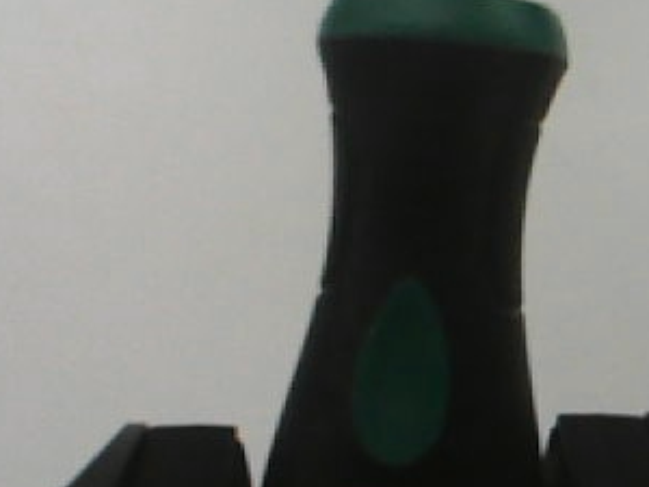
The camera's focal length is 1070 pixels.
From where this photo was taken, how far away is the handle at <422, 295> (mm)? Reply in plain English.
The z-distance from the camera to the handle at <422, 295> is 100 millimeters.
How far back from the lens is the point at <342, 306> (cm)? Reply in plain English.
The point at <342, 306> sits 10.3 centimeters from the camera.
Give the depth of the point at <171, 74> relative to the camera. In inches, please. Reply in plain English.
Measured from the camera, the point at <171, 74> is 12.9 inches away.
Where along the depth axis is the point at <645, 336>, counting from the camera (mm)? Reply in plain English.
In this image, the depth of the point at <645, 336> is roughly 314 millimeters.
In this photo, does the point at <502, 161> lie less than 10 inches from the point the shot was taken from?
yes
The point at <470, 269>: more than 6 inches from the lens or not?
no
